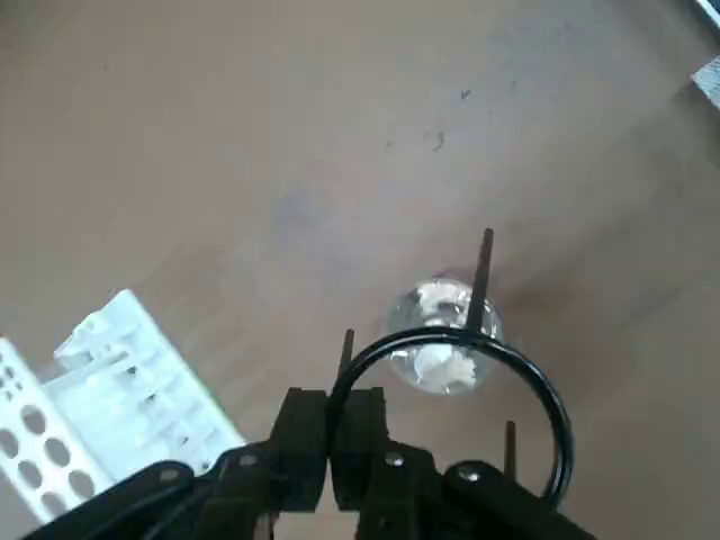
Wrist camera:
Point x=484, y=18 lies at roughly 0.288 meters from the camera.
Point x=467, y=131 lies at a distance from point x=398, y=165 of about 0.053 meters.
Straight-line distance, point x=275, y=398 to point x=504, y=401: 0.185 meters.
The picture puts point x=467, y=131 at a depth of 0.301 meters.
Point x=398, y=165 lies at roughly 0.315 meters from the camera.
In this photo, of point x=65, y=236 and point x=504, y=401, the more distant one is point x=65, y=236.
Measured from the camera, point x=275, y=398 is 0.366 meters away.
